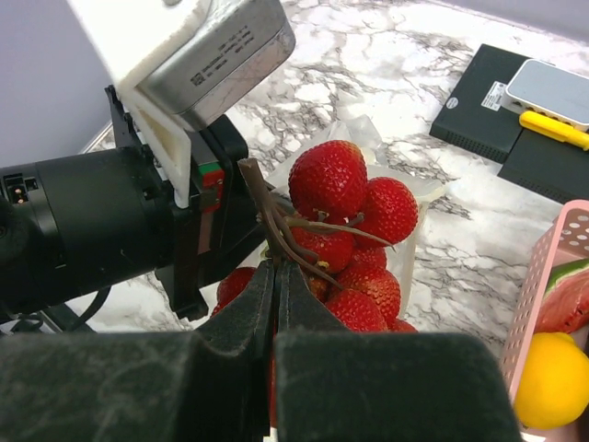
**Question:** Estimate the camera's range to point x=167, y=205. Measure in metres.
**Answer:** About 0.127 metres

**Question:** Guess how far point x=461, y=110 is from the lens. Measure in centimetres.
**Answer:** About 47.2 centimetres

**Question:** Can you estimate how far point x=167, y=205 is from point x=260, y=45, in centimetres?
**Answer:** About 6.3 centimetres

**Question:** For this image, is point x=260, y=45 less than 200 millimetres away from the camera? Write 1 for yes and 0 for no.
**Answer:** 1

